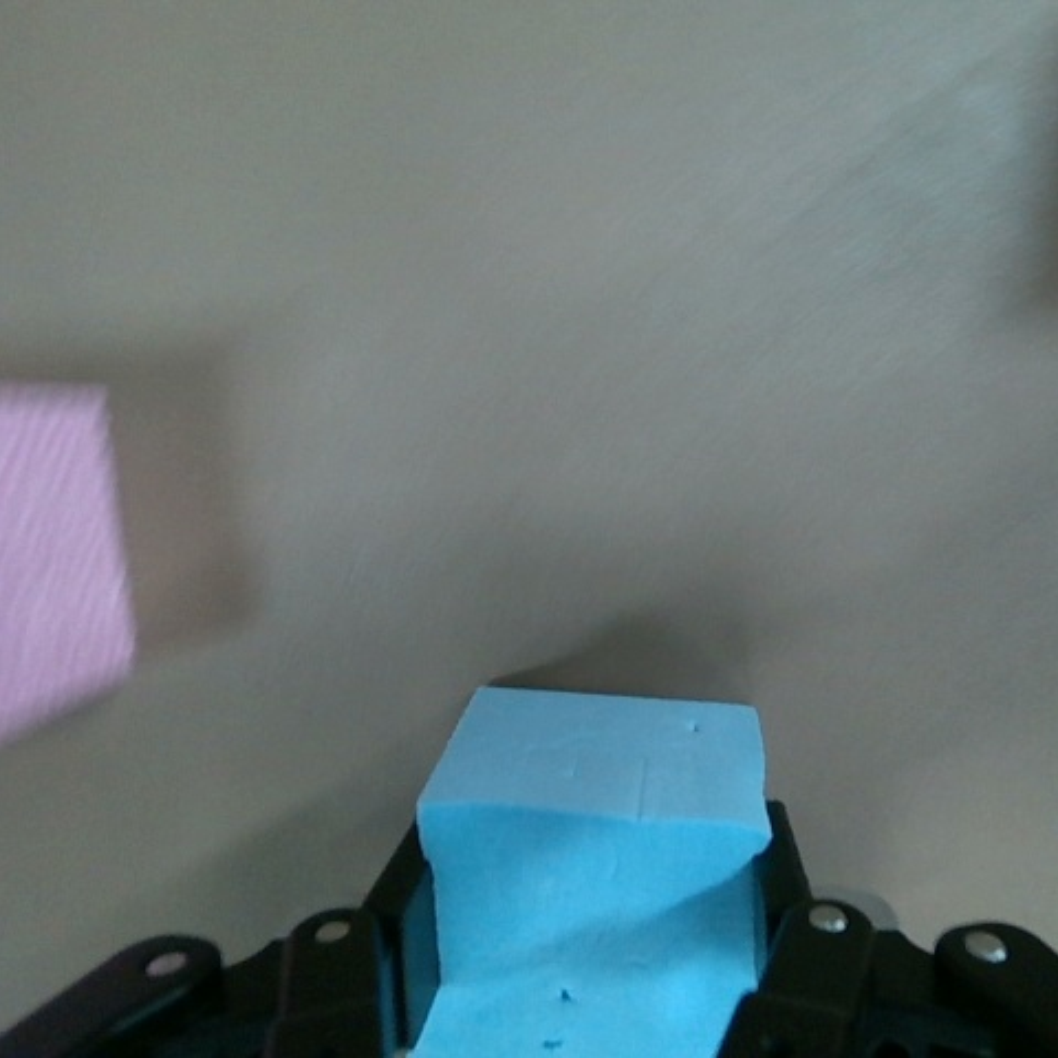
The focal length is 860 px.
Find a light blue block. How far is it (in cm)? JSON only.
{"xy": [591, 825], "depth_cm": 12.8}
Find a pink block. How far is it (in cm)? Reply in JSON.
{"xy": [38, 574], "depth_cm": 16.5}
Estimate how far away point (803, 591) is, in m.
0.186
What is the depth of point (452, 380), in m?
0.183
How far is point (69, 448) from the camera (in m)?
0.176
